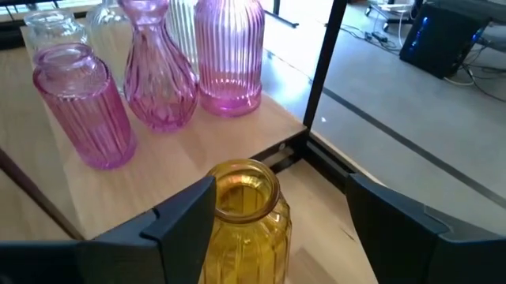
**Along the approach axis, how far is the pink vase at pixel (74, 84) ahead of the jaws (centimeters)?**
6.6 cm

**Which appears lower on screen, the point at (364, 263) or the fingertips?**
the point at (364, 263)

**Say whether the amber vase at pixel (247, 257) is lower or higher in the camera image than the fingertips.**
lower

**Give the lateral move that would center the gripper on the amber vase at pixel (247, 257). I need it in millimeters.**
16 mm to the left

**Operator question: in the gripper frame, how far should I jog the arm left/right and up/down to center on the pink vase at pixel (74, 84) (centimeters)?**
12.6 cm to the left / 3.4 cm up

